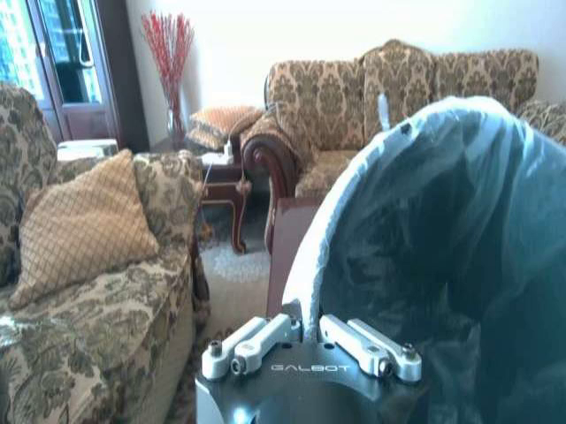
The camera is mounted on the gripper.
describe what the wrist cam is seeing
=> A gripper is holding or right at the rim of a bin with a plastic liner in a living room with patterned seating and a wooden side table.
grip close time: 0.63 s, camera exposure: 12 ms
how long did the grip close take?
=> 0.63 s
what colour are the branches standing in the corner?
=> The branches are red.
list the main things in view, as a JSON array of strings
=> ["sofa", "armchair", "cushion", "side table", "vase with branches", "lined bin", "gripper", "cabinet"]
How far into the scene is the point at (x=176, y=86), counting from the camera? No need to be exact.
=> 231cm
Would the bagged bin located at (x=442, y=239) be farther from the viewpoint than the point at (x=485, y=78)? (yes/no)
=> no
